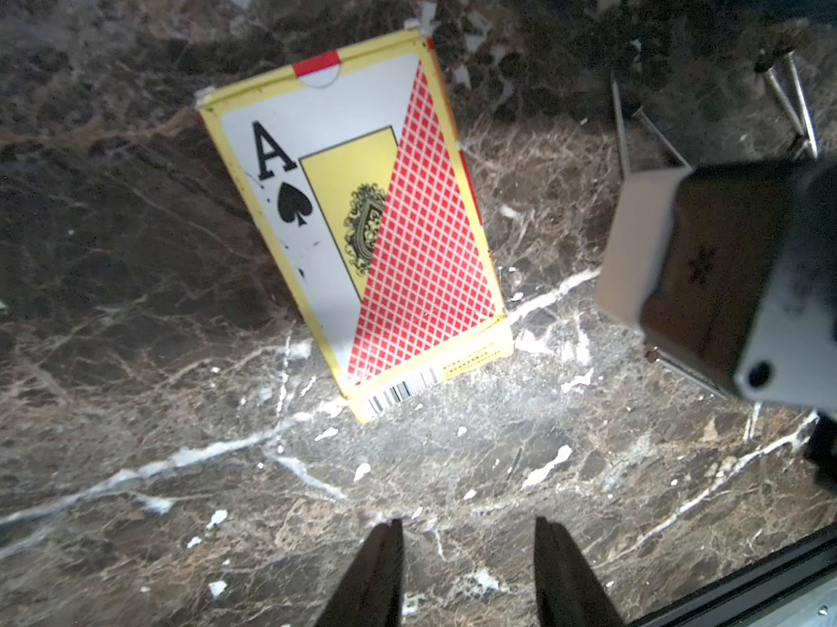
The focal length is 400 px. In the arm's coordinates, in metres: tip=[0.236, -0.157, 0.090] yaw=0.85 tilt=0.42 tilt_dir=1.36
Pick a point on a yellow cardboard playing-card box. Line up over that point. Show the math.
Yellow cardboard playing-card box: at (334, 133)
Where the gripper would land: (404, 397)
Offset right in the image ≈ -0.020 m
Offset up in the image ≈ 0.091 m
Image right, in the arm's axes = (cos(yaw), sin(yaw)) = (cos(0.85), sin(0.85)) = (0.660, 0.751)
Image up, in the arm's axes = (-sin(yaw), cos(yaw)) = (-0.751, 0.660)
Move = offset right × image right + offset up × image up = -0.020 × (0.660, 0.751) + 0.091 × (-0.751, 0.660) = (-0.082, 0.045) m
New position = tip + move = (0.236, -0.157) + (-0.082, 0.045) = (0.154, -0.112) m
Length of the move = √((-0.082)² + 0.045²) = 0.094 m
Lined up before moving (within 0.02 m)? 0.094 ≥ 0.02, so no
